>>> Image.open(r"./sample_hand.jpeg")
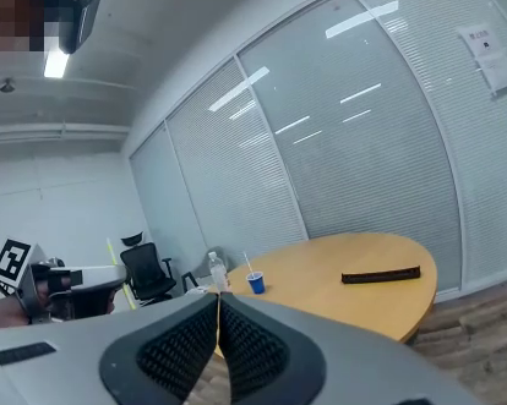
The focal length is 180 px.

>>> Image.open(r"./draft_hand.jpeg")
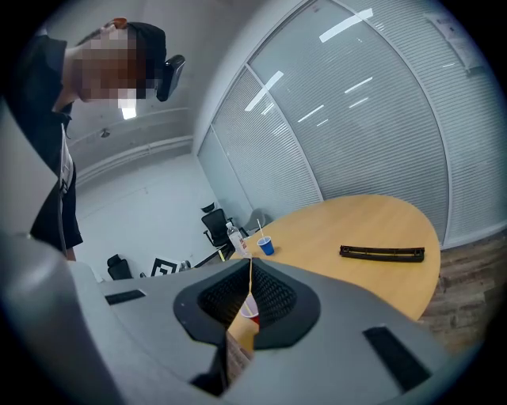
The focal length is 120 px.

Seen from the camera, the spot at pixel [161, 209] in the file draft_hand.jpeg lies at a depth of 7.3 ft.
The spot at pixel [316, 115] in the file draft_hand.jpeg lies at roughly 2.5 ft from the camera.
